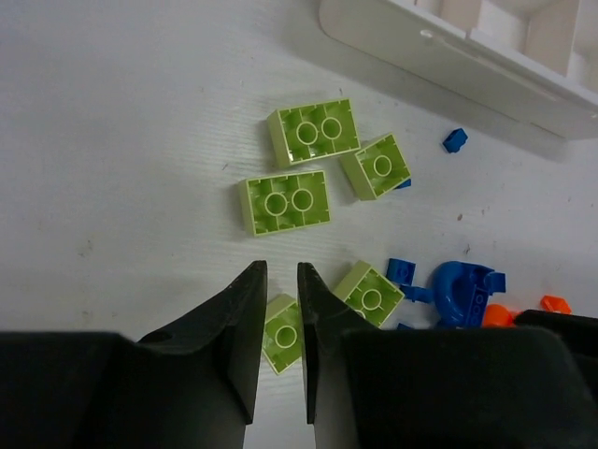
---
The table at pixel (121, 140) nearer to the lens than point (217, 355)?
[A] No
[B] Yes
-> A
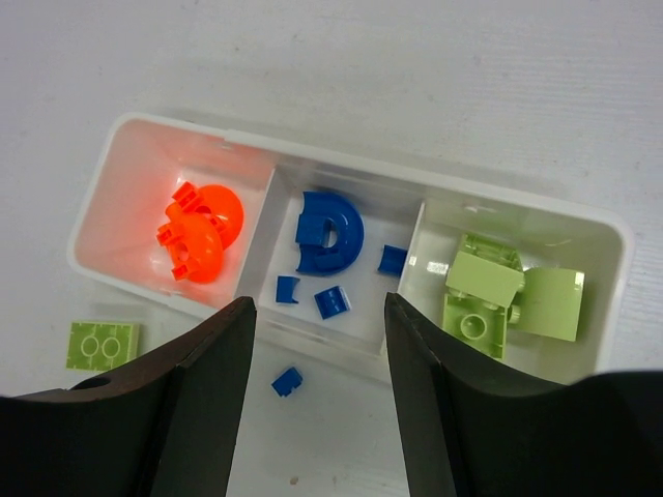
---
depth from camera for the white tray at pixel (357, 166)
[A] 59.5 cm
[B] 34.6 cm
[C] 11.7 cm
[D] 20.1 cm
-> D
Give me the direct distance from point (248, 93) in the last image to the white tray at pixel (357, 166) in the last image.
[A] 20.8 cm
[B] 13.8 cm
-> B
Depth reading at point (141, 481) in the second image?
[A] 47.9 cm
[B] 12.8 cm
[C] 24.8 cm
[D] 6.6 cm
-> D
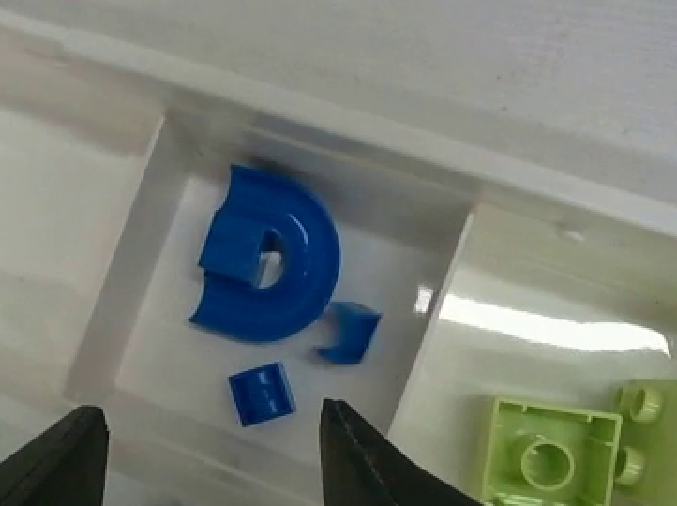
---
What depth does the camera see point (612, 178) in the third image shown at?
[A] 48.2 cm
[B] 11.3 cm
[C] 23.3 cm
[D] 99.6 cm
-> C
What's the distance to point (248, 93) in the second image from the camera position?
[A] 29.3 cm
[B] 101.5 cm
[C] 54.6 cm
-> A
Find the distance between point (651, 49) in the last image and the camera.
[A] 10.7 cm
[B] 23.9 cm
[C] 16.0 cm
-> B
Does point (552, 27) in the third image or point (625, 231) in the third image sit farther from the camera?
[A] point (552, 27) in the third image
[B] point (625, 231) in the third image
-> A
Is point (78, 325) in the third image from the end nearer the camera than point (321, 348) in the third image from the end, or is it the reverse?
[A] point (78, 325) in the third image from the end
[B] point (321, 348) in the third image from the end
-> B
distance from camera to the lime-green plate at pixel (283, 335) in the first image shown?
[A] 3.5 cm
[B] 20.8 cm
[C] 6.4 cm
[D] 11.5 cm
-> B
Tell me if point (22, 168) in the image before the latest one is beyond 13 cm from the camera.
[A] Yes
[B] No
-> A
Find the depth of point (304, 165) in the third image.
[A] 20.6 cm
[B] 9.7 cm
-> A
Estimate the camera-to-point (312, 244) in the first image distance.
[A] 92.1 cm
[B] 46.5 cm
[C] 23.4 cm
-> C
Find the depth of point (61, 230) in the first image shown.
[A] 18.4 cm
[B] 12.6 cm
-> A
